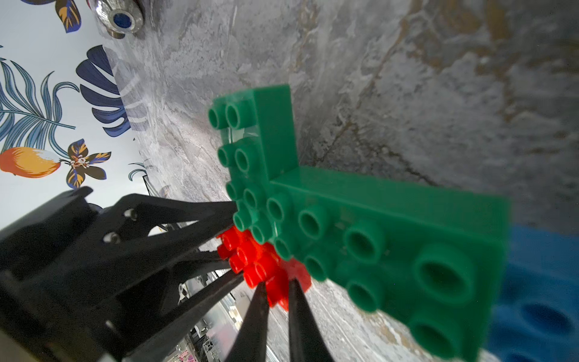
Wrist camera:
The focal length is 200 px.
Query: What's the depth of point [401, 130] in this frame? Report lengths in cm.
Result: 7.2 cm from the camera.
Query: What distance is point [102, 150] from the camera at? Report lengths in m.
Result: 0.554 m or so.
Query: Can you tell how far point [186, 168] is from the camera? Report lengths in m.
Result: Maybe 0.259 m.
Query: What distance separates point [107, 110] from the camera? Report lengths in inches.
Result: About 20.9 in.
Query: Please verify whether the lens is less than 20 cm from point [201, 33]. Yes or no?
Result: yes
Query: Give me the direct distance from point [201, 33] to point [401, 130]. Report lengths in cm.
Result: Looks like 14.1 cm.
